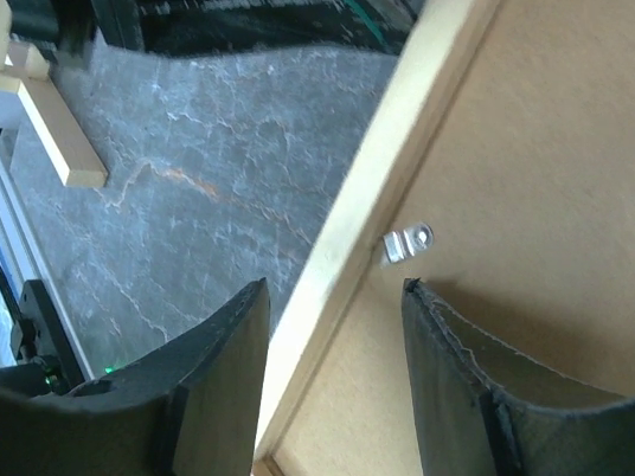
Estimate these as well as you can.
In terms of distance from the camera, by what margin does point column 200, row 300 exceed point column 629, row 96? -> 141mm
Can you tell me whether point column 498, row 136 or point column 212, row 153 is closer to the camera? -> point column 498, row 136
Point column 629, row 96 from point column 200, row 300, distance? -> 200mm
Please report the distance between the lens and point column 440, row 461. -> 92mm
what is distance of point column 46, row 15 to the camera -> 117mm
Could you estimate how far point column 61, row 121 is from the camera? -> 355mm
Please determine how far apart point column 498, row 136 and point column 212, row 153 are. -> 149mm
